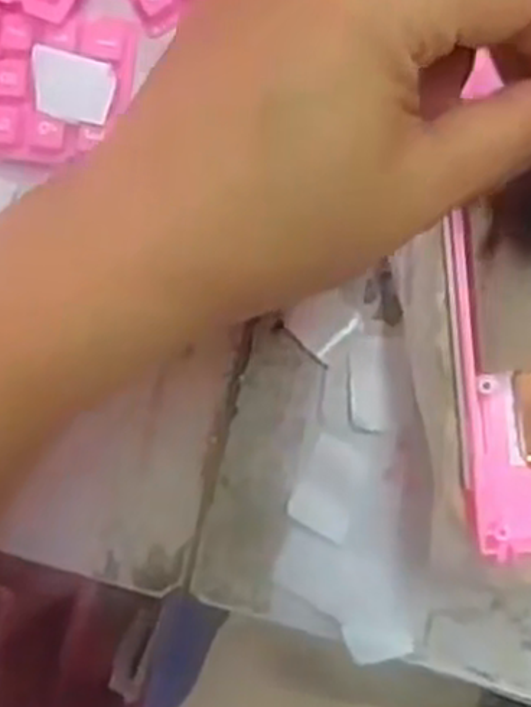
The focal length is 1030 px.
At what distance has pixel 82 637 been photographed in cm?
88.8

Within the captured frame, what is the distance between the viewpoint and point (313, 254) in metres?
0.216

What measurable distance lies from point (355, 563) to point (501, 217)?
12.2cm

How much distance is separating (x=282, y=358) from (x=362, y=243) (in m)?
0.126

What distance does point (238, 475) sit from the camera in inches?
13.65

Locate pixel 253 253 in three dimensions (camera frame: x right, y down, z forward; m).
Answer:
(-0.002, -0.021, 0.211)

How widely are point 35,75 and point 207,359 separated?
10.7 centimetres

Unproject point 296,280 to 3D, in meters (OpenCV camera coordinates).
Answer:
(0.007, -0.016, 0.219)

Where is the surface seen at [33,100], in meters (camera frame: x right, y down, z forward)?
(-0.075, -0.082, 0.330)

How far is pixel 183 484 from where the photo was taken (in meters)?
0.341

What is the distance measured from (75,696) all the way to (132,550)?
59.0cm

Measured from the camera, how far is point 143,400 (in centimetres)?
34.2

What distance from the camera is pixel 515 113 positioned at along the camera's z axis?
0.237m

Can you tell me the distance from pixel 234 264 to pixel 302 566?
0.155 m

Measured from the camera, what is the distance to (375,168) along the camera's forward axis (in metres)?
0.212

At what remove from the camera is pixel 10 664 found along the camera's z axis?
0.847 meters

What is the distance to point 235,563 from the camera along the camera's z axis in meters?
0.346
